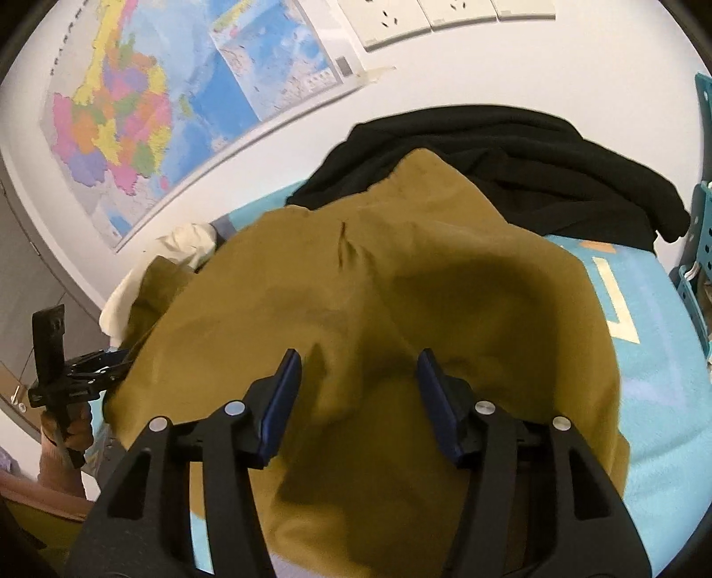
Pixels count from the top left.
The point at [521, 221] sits 18.6 centimeters from the camera.
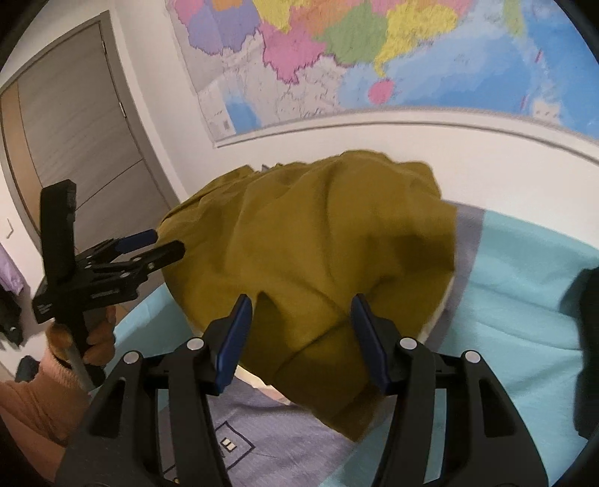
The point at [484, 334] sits 15.9 centimeters from the camera.
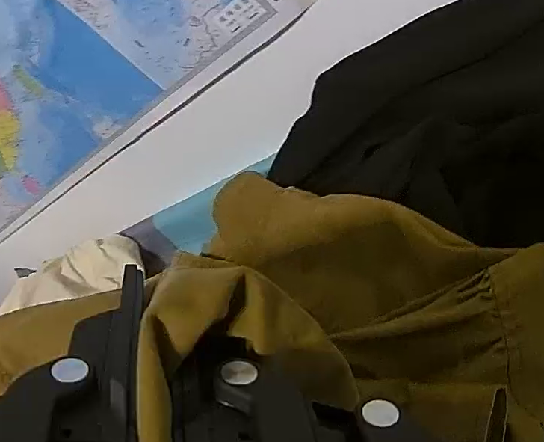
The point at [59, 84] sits 41.8 centimeters from the camera.
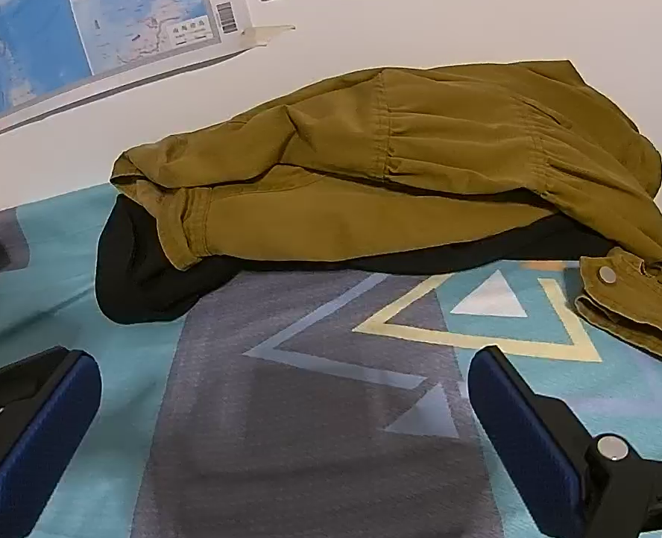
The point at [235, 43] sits 35.3 centimeters from the camera.
